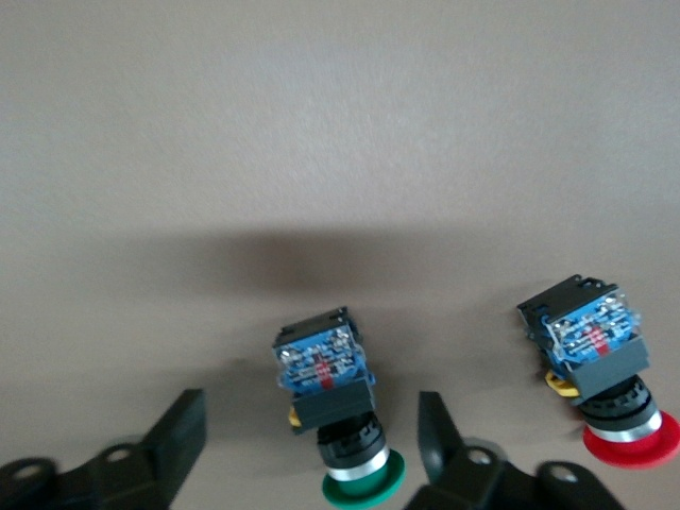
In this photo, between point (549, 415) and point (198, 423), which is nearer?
point (198, 423)

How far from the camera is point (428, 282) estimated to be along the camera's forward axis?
7.38 inches

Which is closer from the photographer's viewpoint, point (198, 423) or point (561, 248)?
point (198, 423)

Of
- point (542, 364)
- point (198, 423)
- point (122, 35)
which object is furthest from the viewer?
point (542, 364)

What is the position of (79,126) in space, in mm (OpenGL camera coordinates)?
(-111, 55, -172)

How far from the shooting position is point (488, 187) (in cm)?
18.2

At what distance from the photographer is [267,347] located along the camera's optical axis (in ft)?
0.620

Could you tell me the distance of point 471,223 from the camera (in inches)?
7.26

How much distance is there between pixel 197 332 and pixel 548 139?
0.589 feet

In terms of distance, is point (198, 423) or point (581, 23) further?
point (581, 23)

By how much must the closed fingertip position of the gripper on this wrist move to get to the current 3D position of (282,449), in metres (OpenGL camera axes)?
(-0.018, -0.033, -0.032)

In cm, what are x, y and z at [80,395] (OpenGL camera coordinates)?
(-12.2, -6.4, -18.8)

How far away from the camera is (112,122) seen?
0.173 meters

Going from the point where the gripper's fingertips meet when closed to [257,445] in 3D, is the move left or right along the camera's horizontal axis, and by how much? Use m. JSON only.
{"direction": "left", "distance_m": 0.030}

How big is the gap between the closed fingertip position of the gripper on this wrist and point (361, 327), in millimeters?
42

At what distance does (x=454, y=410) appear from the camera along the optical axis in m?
0.197

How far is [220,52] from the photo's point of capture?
170 millimetres

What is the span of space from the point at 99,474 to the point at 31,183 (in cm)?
13.4

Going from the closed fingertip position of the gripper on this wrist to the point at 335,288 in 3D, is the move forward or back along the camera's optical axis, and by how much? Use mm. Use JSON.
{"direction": "forward", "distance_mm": 22}

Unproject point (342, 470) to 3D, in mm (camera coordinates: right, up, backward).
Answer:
(0, -85, -162)

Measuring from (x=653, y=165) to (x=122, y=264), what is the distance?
242mm

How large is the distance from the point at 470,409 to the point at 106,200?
0.629 ft

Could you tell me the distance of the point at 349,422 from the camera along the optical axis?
0.166 metres

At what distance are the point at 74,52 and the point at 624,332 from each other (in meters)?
0.253

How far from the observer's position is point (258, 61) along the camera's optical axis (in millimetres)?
171

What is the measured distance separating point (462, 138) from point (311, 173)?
0.068 m

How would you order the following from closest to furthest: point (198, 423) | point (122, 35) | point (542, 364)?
point (198, 423) < point (122, 35) < point (542, 364)
